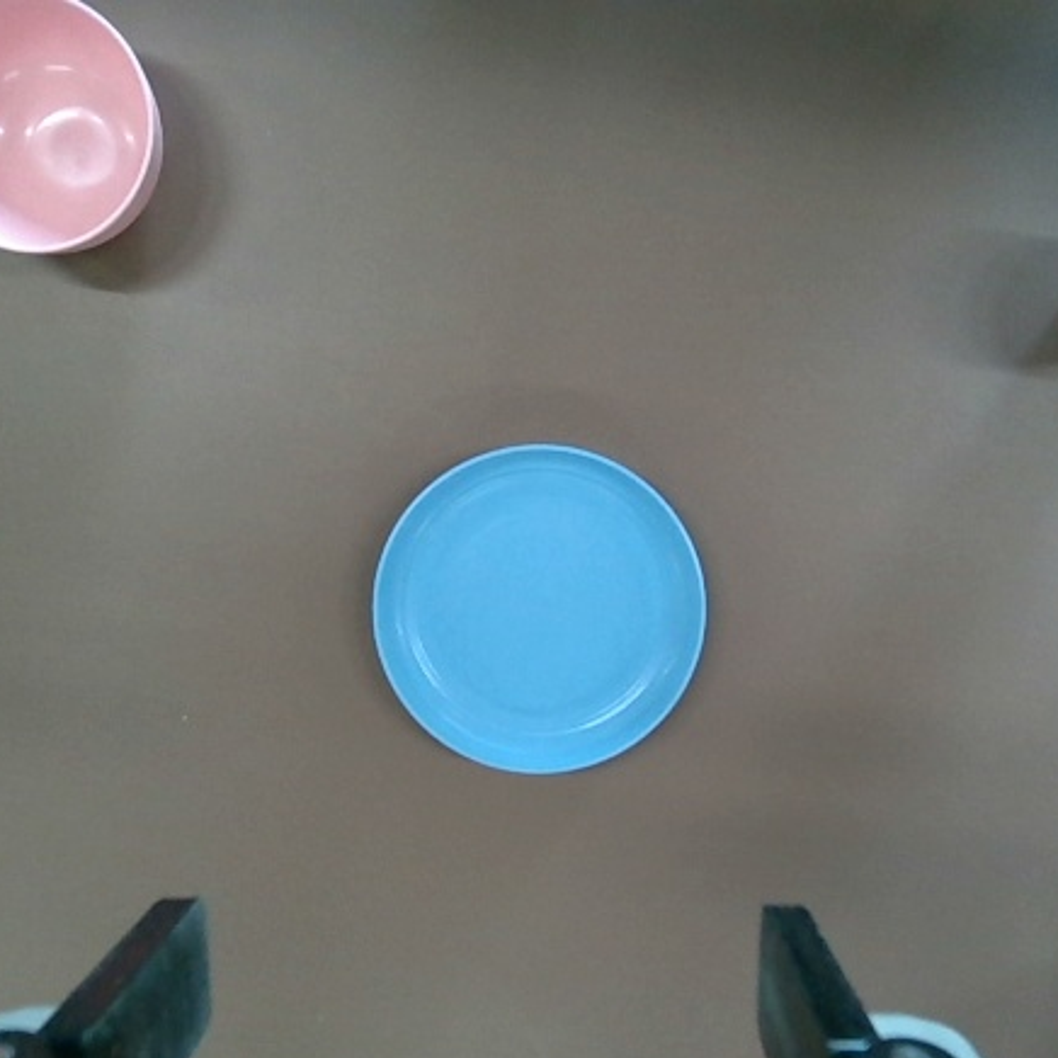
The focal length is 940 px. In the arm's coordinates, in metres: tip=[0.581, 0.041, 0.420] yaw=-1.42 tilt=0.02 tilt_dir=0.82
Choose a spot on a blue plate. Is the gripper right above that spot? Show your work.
Blue plate: pixel (539, 583)
Where the gripper would land: (539, 615)
Gap right in the picture ~ 0.000 m
Gap up in the picture ~ 0.019 m
Picture right, in the arm's axes = (cos(yaw), sin(yaw)) = (cos(-1.42), sin(-1.42)) = (0.150, -0.989)
Picture up, in the arm's axes = (-sin(yaw), cos(yaw)) = (0.989, 0.150)
Move = gap right * picture right + gap up * picture up = 0.000 * (0.150, -0.989) + 0.019 * (0.989, 0.150) = (0.019, 0.003) m
New position = tip + move = (0.581, 0.041) + (0.019, 0.003) = (0.600, 0.044) m
Distance to move = sqrt(0.019**2 + 0.003**2) = 0.019 m
Lined up (within 0.02 m)? 0.019 < 0.02, so yes
